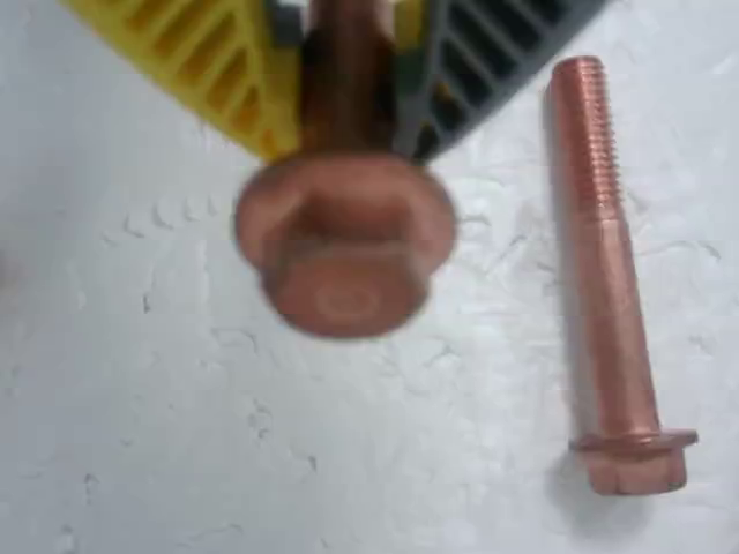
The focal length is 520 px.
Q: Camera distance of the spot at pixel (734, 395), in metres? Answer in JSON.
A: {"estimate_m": 0.180}
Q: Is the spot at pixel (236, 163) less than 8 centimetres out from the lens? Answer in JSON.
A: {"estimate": false}
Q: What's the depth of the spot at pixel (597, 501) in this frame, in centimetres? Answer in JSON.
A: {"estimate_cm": 18.6}
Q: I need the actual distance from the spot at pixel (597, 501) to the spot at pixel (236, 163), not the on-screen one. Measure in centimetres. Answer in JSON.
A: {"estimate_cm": 18.1}
